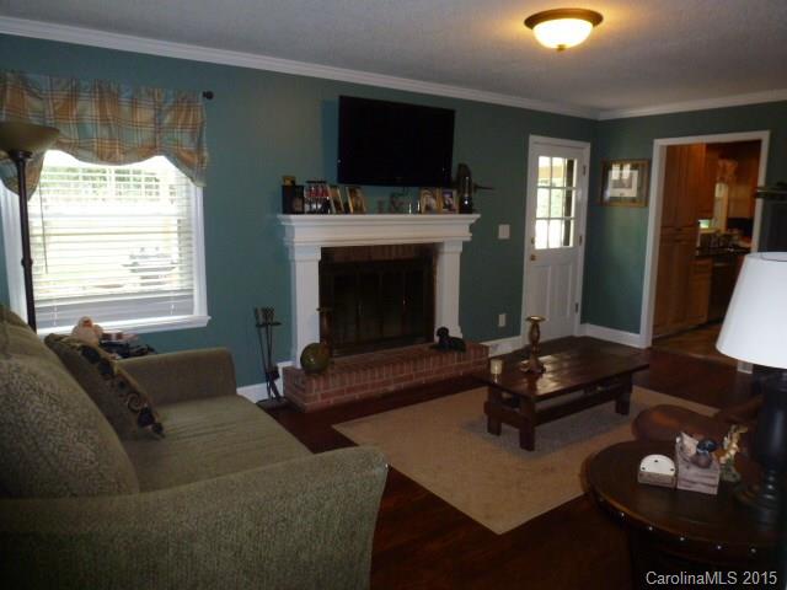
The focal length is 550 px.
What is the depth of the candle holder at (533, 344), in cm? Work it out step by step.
Edges: (532, 315), (533, 374)
True span: about 38.2 cm
Span in the image = sqrt((533 - 532)^2 + (374 - 315)^2) = 59 px
Depth = focal length * true span / span in the image = 550 * 38.2 / 59 = 356.1 cm
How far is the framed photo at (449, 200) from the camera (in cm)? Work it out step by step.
Edges: (448, 188), (449, 213)
True span: about 20.7 cm
Span in the image = sqrt((449 - 448)^2 + (213 - 188)^2) = 25 px
Depth = focal length * true span / span in the image = 550 * 20.7 / 25 = 455.4 cm
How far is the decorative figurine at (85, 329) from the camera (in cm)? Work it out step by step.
Edges: (72, 328), (101, 338)
True span: about 17.4 cm
Span in the image = sqrt((101 - 72)^2 + (338 - 328)^2) = 31 px
Depth = focal length * true span / span in the image = 550 * 17.4 / 31 = 308.7 cm
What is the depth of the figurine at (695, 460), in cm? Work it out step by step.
Edges: (685, 432), (685, 490)
True span: about 18.4 cm
Span in the image = 490 - 432 = 58 px
Depth = focal length * true span / span in the image = 550 * 18.4 / 58 = 174.5 cm
